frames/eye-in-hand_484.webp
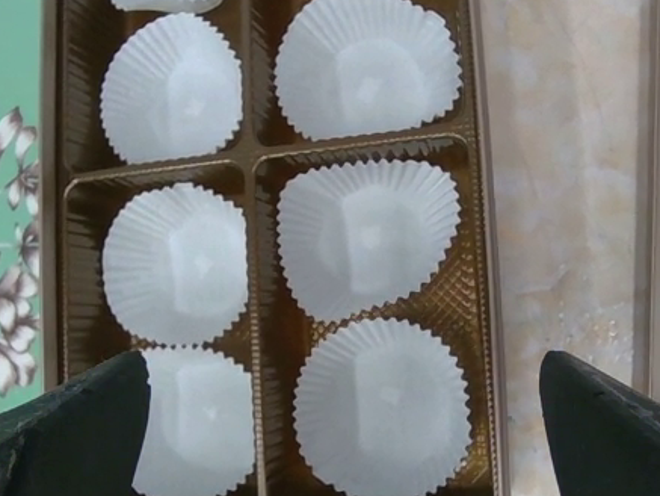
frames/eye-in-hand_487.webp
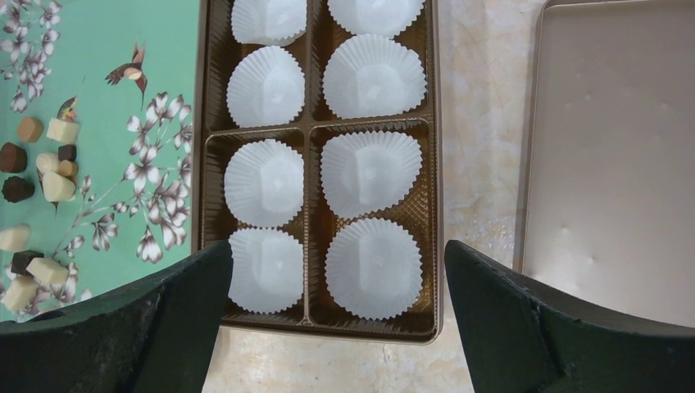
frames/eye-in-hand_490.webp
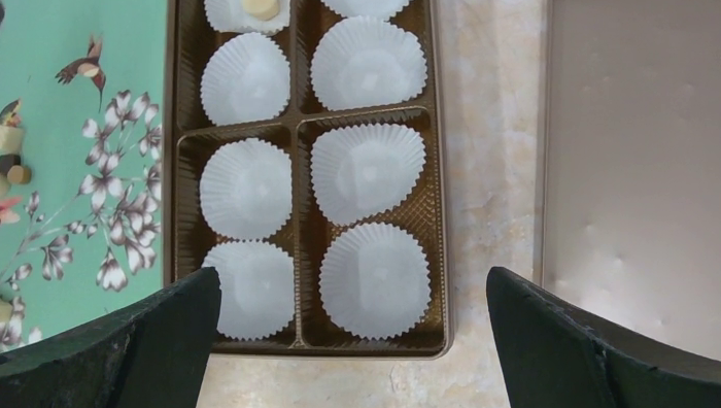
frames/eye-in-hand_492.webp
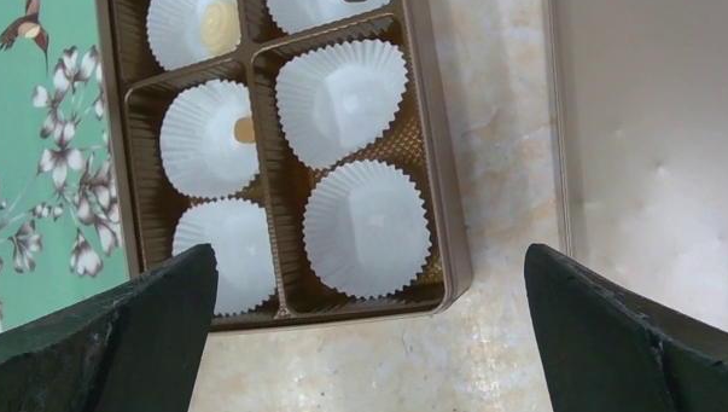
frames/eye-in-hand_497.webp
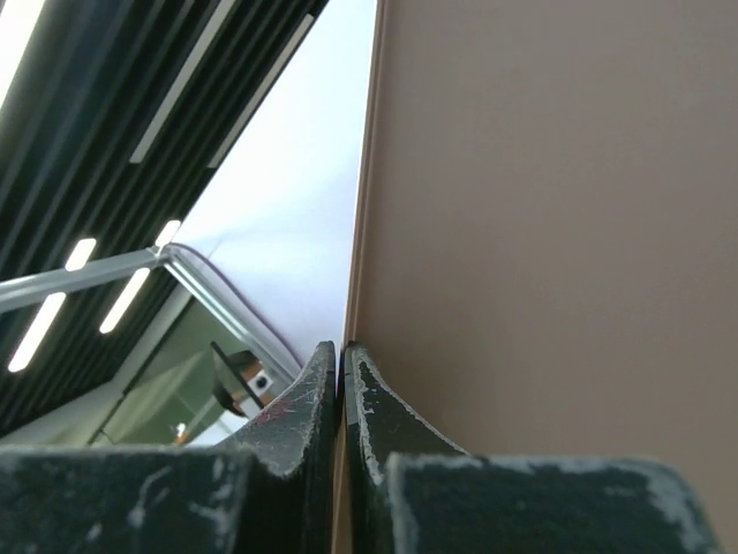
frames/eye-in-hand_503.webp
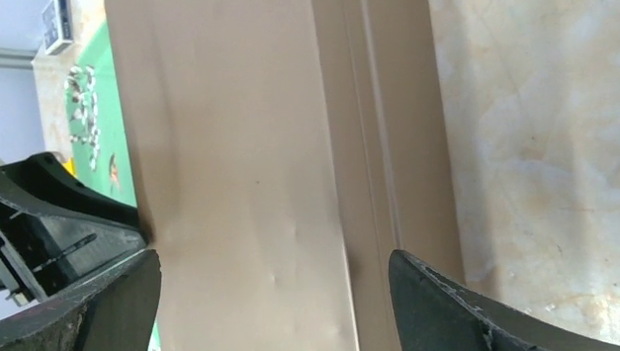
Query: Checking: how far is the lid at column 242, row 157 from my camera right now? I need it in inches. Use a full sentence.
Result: The distance from the camera to the lid at column 242, row 157 is 7.8 in.
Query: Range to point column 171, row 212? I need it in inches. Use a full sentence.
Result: The distance between the lens and point column 171, row 212 is 10.1 in.
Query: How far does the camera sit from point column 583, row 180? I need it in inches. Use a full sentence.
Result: The range from the camera to point column 583, row 180 is 6.6 in.
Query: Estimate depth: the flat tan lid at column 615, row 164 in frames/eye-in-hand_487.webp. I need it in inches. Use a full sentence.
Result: The camera is separated from the flat tan lid at column 615, row 164 in frames/eye-in-hand_487.webp by 10.3 in.
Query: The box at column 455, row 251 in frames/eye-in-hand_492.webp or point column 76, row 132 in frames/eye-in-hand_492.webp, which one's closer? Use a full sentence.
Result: Out of point column 76, row 132 in frames/eye-in-hand_492.webp and the box at column 455, row 251 in frames/eye-in-hand_492.webp, closest to the camera is the box at column 455, row 251 in frames/eye-in-hand_492.webp.
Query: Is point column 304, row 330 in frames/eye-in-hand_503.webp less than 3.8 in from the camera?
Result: no
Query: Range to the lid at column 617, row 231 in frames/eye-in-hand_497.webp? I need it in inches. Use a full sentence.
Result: The distance from the camera to the lid at column 617, row 231 in frames/eye-in-hand_497.webp comes out to 6.4 in.
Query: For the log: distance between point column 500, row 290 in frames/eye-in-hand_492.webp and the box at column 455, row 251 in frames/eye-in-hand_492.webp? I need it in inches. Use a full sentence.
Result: The straight-line distance between point column 500, row 290 in frames/eye-in-hand_492.webp and the box at column 455, row 251 in frames/eye-in-hand_492.webp is 1.9 in.
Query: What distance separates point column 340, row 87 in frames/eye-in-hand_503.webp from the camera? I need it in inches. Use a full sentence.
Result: Looking through the camera, point column 340, row 87 in frames/eye-in-hand_503.webp is about 6.3 in away.
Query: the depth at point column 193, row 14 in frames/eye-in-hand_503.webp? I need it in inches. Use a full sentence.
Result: Point column 193, row 14 in frames/eye-in-hand_503.webp has a depth from the camera of 8.5 in.
